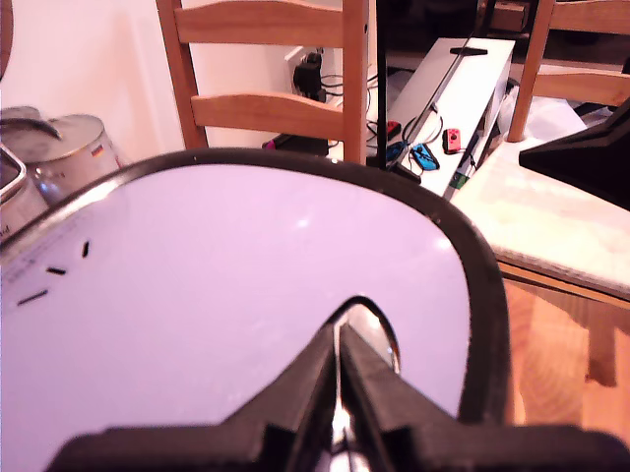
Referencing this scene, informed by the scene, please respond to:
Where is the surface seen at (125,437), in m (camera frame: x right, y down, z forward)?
(-0.025, 0.026, 0.058)

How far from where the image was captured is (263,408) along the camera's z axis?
8.5 cm

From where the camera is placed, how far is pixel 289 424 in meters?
0.08

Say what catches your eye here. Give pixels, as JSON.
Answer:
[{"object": "lid", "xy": [227, 294]}, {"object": "shiny metal button", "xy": [385, 345]}]

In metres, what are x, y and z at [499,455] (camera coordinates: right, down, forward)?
(0.021, 0.026, 0.052)

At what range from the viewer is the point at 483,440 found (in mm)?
54

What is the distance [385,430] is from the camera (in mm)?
75

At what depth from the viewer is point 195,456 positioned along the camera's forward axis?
0.05 metres

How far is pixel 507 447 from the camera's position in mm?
53

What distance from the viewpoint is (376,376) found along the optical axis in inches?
3.81

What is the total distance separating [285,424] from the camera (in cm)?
7.9
